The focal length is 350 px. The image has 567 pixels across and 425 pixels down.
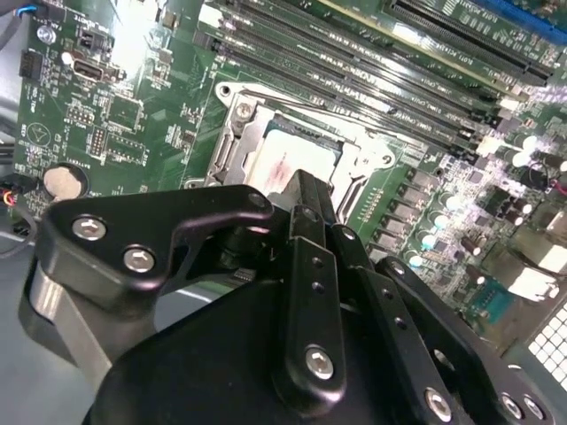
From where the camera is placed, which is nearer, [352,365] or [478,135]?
[352,365]

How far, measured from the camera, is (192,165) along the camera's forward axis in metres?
0.197

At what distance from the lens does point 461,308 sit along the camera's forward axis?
0.241 meters

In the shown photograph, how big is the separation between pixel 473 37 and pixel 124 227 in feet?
0.582

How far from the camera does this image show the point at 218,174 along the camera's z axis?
0.637 feet

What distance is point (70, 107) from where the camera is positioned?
184mm

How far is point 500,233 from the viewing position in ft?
0.718

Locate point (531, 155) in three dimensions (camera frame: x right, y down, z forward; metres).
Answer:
(0.143, -0.031, 0.200)

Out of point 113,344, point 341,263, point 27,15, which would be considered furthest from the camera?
point 27,15

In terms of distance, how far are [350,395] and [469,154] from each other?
160mm

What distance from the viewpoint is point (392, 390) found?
0.071 m

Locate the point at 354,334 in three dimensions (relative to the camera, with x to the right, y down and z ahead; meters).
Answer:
(0.018, 0.031, 0.087)

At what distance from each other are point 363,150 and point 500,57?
7.9 centimetres

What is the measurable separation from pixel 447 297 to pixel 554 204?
8.6cm

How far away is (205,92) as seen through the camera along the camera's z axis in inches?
7.18

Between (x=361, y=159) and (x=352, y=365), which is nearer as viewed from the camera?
(x=352, y=365)

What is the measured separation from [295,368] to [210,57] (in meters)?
0.160

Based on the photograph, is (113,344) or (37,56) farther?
(37,56)

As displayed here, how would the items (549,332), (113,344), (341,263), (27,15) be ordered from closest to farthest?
1. (113,344)
2. (341,263)
3. (27,15)
4. (549,332)

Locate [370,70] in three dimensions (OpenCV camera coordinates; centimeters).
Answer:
(4.5, -7.1, 17.8)

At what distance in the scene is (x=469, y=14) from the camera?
0.171 meters

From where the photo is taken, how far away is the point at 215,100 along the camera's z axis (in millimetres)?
184

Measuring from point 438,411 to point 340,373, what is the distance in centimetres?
1.9
